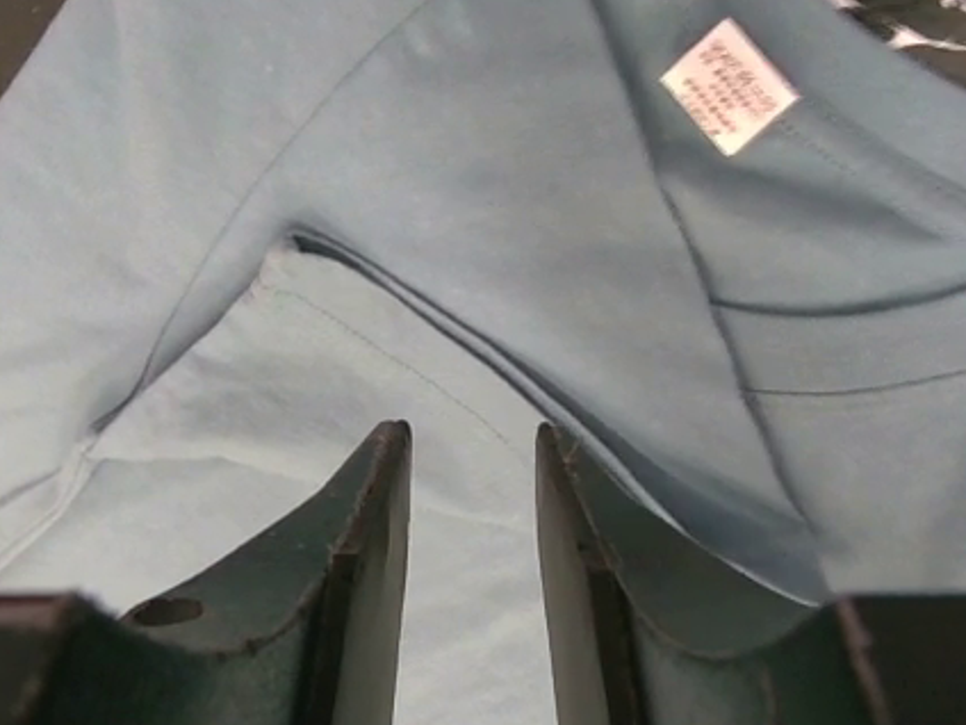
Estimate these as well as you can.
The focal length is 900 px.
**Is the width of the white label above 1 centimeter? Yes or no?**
yes

